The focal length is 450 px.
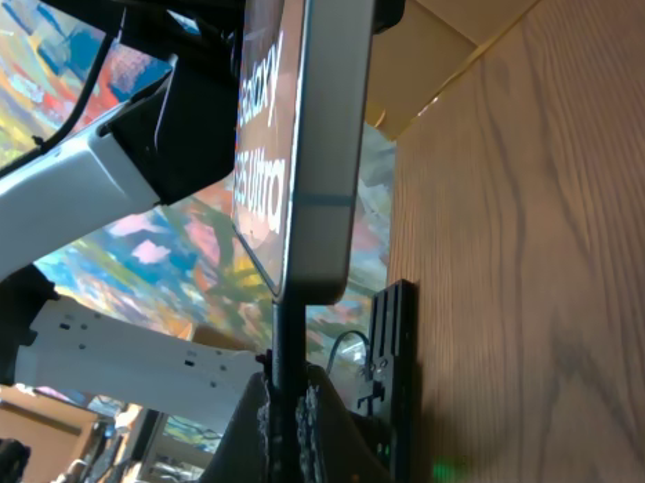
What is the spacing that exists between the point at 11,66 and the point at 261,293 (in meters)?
0.84

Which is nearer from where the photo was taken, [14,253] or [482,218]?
[14,253]

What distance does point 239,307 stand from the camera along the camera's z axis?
1.41m

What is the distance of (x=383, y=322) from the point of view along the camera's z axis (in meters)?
0.55

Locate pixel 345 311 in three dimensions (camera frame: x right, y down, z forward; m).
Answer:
(0.063, 0.199, 1.300)

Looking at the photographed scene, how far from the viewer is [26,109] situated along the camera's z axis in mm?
919

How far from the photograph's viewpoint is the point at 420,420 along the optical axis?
45.5 cm

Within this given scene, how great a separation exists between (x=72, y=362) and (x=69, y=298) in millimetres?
57

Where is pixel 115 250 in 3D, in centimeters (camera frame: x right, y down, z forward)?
(-63.1, 2.7, 130.4)

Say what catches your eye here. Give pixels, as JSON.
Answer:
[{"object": "cable", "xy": [282, 353]}]

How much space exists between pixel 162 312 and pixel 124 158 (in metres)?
1.42

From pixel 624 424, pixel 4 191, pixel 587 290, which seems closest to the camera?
pixel 4 191

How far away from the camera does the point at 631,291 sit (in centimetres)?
33.9

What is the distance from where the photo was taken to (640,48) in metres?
0.43

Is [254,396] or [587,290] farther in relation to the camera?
[587,290]

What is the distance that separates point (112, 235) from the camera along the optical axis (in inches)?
49.31

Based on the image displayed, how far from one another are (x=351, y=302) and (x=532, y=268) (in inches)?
33.92

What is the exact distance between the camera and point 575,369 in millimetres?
348
